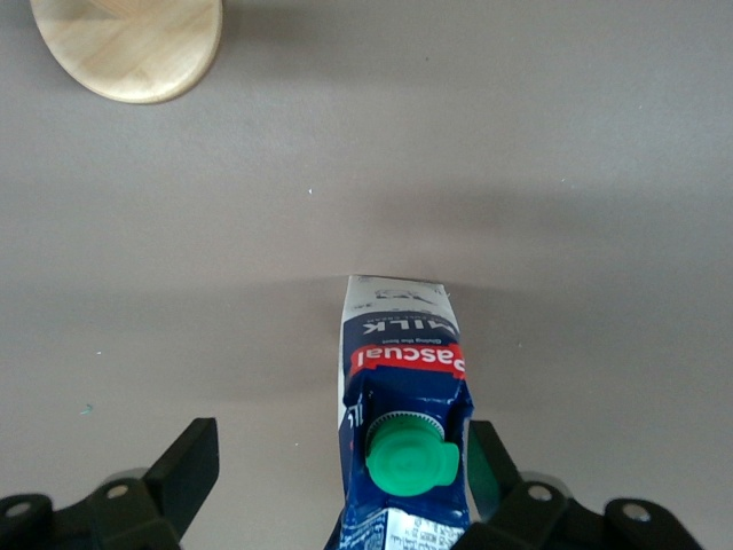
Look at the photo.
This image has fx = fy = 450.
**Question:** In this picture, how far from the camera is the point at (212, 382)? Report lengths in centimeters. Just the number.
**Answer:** 38.1

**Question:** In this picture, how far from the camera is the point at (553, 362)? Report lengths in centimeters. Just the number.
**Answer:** 37.3

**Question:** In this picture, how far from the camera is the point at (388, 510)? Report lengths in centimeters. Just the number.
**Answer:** 18.0

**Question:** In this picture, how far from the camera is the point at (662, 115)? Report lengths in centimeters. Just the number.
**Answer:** 32.1

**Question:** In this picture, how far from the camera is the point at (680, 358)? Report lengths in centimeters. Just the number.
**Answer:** 37.1

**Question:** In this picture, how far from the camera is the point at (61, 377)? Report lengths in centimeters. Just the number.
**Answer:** 38.2

